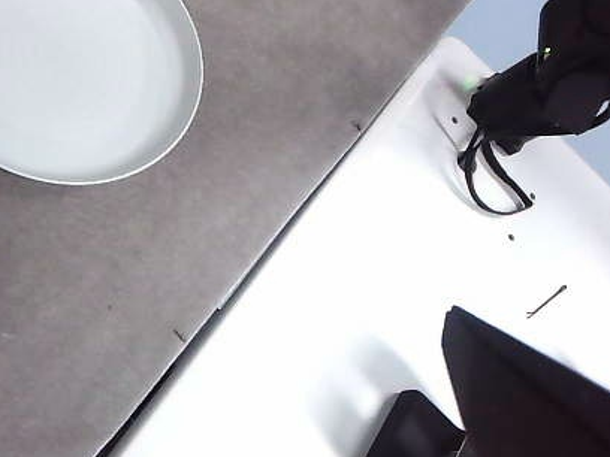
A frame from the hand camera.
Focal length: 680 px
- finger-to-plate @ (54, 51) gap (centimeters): 34.5
